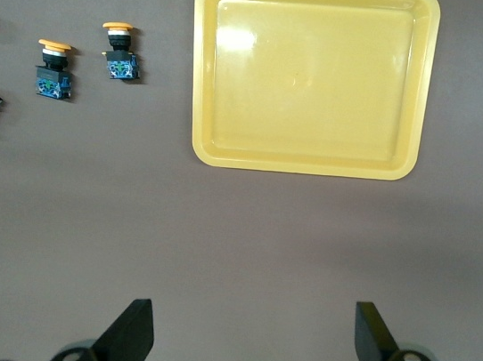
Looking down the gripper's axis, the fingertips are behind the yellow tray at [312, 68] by 37.1cm.
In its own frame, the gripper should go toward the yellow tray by 6.2cm to the right and 18.9cm up.
